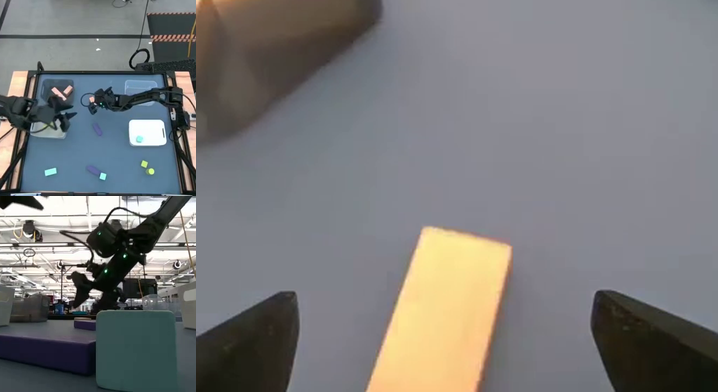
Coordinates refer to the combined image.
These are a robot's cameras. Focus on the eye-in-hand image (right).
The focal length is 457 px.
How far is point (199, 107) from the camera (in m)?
0.180
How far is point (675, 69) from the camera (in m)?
0.185
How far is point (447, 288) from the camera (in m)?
0.136
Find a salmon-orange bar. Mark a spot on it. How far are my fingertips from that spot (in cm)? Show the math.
Where the fingertips would meet: at (443, 310), depth ≈ 10.9 cm
Salmon-orange bar: at (439, 336), depth ≈ 13.0 cm
Forward = object depth - fingertip depth = 13.0 - 10.9 = 2.1 cm
Right of the fingertips ≈ 0.1 cm
Down from the fingertips ≈ 1.1 cm
Total distance = sqrt(forward^2 + right^2 + down^2) = sqrt(2.1^2 + 0.1^2 + 1.1^2) = 2.4 cm
